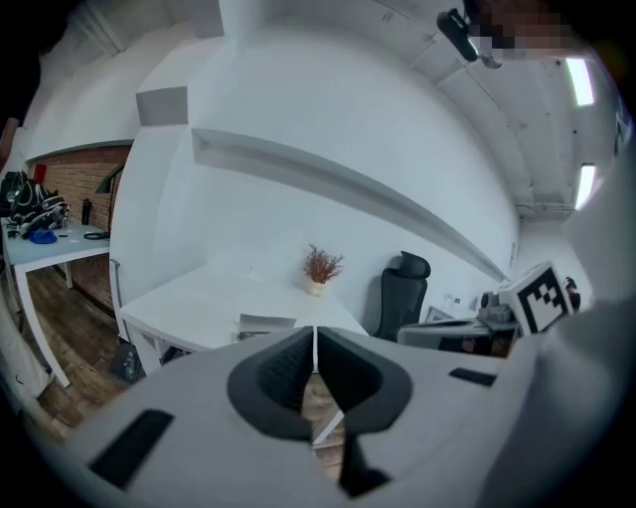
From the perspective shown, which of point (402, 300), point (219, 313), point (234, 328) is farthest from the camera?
point (402, 300)

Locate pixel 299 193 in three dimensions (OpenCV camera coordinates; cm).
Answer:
(-10.2, -34.6, 81.8)

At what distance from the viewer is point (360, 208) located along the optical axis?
0.915 meters

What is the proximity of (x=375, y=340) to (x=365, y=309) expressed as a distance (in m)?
1.077

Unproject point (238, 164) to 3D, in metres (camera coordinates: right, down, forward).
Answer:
(-0.441, -0.508, 0.711)

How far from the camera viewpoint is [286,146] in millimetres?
630

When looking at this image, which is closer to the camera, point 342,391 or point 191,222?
point 342,391

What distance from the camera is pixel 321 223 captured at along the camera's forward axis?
87.4cm

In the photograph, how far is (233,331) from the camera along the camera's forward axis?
0.346 metres

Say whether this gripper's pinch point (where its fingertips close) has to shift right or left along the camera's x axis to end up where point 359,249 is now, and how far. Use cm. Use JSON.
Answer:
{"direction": "right", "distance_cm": 26.4}

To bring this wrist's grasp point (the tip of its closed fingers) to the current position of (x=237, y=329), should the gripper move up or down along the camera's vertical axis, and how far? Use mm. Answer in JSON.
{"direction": "down", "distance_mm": 157}

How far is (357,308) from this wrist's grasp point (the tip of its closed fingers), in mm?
1015

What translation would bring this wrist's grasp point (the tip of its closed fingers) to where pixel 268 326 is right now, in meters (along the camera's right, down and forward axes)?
(-0.143, 0.149, 0.271)

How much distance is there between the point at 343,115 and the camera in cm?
65.9

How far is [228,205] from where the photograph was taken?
73.7 centimetres

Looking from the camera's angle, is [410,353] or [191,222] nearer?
[410,353]

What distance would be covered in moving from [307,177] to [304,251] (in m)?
0.438

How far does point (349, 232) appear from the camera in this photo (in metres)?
0.923

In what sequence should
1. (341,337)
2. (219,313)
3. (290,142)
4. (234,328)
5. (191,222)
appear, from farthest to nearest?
(191,222) → (290,142) → (219,313) → (234,328) → (341,337)

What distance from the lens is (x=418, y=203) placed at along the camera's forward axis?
84.7 centimetres

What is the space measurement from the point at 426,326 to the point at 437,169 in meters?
1.303

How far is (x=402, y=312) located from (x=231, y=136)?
4.955ft

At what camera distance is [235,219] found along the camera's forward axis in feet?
2.488

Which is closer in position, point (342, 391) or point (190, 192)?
point (342, 391)

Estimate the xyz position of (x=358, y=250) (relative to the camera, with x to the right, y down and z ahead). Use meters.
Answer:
(0.265, -0.025, 0.956)

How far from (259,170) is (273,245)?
1.437 feet

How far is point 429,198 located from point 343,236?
68.4 centimetres
